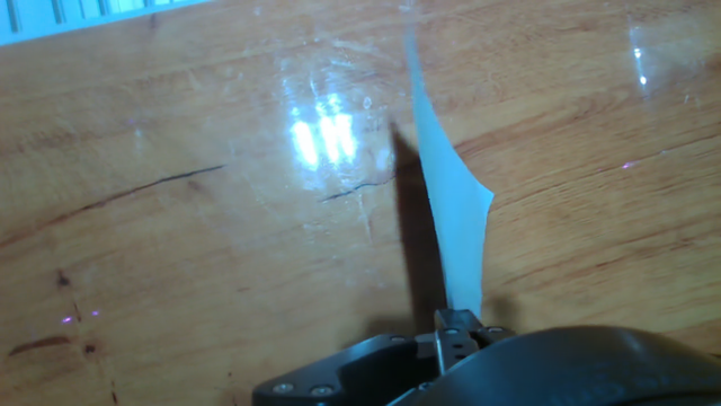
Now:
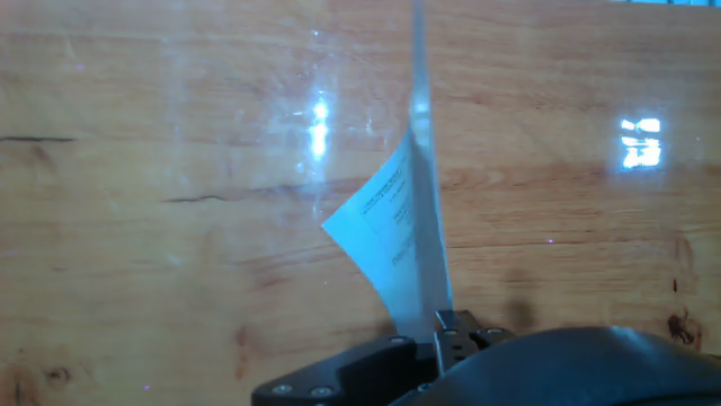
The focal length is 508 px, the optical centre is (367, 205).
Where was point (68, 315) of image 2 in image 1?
[262, 329]
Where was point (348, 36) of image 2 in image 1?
[448, 0]
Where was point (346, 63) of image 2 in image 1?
[453, 26]
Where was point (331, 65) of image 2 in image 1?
[440, 32]
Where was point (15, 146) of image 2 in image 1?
[169, 186]
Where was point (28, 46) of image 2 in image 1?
[155, 89]
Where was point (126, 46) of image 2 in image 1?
[247, 66]
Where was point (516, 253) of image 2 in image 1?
[658, 161]
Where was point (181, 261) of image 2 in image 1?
[351, 251]
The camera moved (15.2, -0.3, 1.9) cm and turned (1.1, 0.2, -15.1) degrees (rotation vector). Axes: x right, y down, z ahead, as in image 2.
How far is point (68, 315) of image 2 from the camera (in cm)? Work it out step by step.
Match in image 1: (262, 329)
Lens distortion: small
Corrected for the turn = (262, 329) rotated by (-1.1, -0.2, 15.1) degrees = (230, 307)
Disparity in x = 230 - 68 = 162 px
Pixels from centre = 230 - 367 = -137 px
Depth = (focal length * move right - pixels from centre * move ahead) / disparity = (508 * 15.2 - (-137) * 1.9) / 162 = (7721.6 - (-260.3)) / 162 = 7981.9 / 162 = 49.3 cm
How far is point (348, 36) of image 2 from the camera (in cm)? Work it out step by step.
Match in image 1: (448, 0)
Lens distortion: small
Corrected for the turn = (448, 0) rotated by (-1.1, -0.2, 15.1) degrees = (495, 39)
Disparity in x = 495 - 348 = 147 px
Pixels from centre = 495 - 367 = 128 px
Depth = (focal length * move right - pixels from centre * move ahead) / disparity = (508 * 15.2 - 128 * 1.9) / 147 = (7721.6 - 243.2) / 147 = 7478.4 / 147 = 50.9 cm
